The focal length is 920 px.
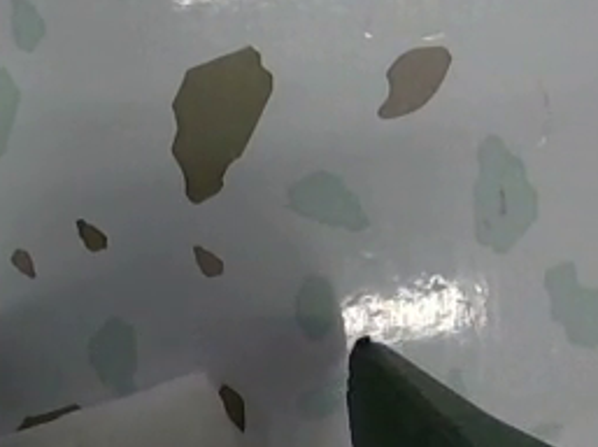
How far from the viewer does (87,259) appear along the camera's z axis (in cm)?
14.6

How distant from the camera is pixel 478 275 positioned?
162 millimetres

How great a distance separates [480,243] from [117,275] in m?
0.06

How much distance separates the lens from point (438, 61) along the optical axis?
0.499 feet

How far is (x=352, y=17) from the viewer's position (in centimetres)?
14.7

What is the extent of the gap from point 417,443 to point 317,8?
69 mm

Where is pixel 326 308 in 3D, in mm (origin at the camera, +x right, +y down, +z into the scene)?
(4, 14, 157)

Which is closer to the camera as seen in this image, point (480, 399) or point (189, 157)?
point (189, 157)

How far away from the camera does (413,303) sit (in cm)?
16.1

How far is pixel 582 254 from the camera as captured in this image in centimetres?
16.6

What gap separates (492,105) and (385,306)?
37 millimetres

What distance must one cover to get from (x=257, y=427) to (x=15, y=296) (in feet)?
0.16

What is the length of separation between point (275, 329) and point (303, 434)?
21mm

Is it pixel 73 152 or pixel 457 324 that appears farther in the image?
pixel 457 324

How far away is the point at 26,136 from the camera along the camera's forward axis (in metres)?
0.14

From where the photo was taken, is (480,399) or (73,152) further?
(480,399)

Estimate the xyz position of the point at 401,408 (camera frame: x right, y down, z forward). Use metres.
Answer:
(0.013, 0.024, 0.122)

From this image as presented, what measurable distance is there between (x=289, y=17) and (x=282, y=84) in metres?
0.01

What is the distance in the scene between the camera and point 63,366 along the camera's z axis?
0.488 ft

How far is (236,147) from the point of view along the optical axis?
0.15 meters

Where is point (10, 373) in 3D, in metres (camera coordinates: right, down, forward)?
(-0.048, 0.025, 0.147)
